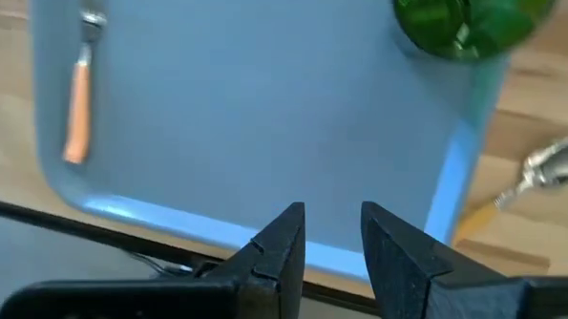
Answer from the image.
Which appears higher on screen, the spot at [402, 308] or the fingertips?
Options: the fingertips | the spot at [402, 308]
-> the fingertips
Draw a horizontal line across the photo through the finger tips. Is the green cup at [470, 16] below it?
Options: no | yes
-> no
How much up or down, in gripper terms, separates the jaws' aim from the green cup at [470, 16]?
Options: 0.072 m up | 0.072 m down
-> 0.072 m up
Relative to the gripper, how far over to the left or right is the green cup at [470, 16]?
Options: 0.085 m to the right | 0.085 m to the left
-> 0.085 m to the right
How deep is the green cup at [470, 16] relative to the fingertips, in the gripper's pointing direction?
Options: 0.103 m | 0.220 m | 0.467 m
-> 0.103 m
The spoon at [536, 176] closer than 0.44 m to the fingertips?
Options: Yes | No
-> Yes
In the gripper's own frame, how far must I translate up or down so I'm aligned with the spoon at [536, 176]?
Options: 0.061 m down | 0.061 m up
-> 0.061 m down
